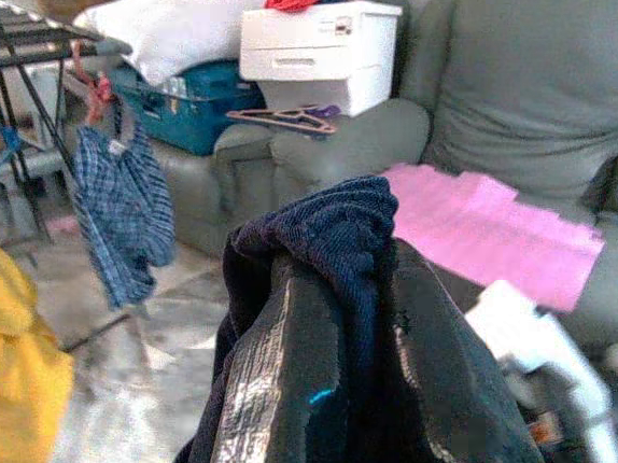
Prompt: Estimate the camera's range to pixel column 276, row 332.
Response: 63 millimetres.

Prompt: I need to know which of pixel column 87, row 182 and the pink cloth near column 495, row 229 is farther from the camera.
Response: The pink cloth near column 495, row 229.

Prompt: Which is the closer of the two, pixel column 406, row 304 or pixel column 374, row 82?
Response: Pixel column 406, row 304.

